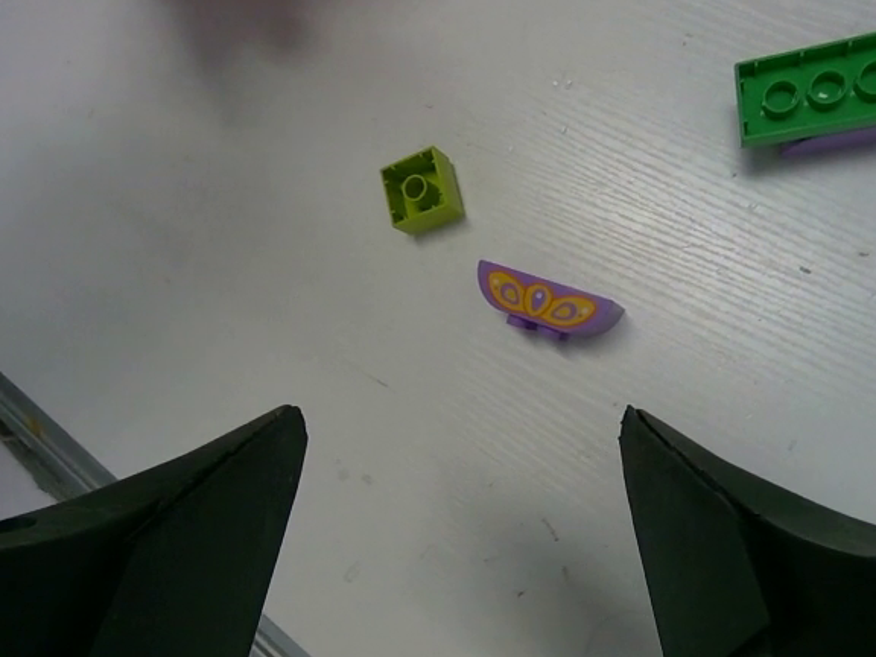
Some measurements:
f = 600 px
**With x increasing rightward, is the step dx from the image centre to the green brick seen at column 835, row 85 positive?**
yes

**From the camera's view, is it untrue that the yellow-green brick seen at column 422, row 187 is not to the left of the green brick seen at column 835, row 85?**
yes

